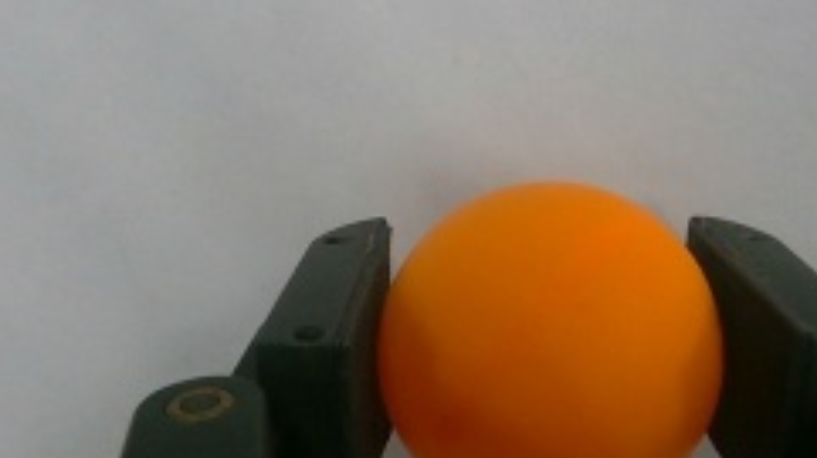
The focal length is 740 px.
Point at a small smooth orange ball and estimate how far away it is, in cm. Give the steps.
Location: (550, 337)
Edge pixels: (381, 354), (720, 354)
Size in the image = 720 − 381 = 339 px
Real size ≈ 4.0 cm
Depth = focal length × real size / size in the image = 740 × 4.0 / 339 = 8.7 cm
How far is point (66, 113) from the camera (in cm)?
11.4
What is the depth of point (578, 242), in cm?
8.5
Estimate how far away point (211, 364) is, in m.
0.116
